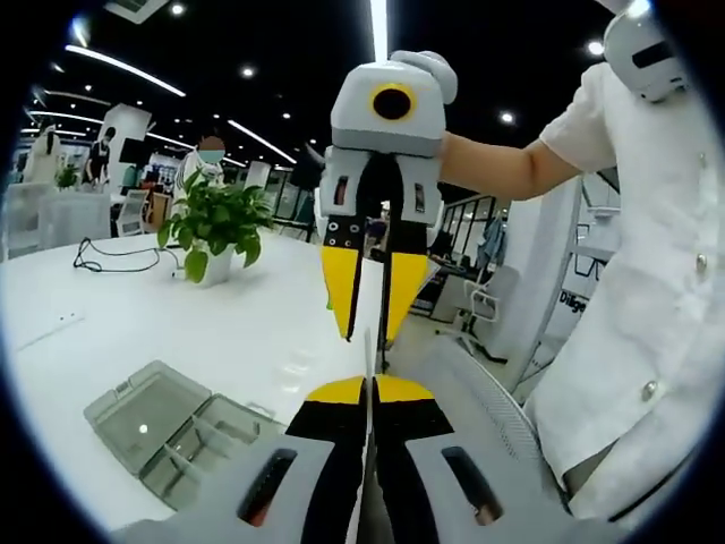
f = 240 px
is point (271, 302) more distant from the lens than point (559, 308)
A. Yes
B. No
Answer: B
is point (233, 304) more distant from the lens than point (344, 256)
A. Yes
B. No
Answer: A
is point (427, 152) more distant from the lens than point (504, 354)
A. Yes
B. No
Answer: B
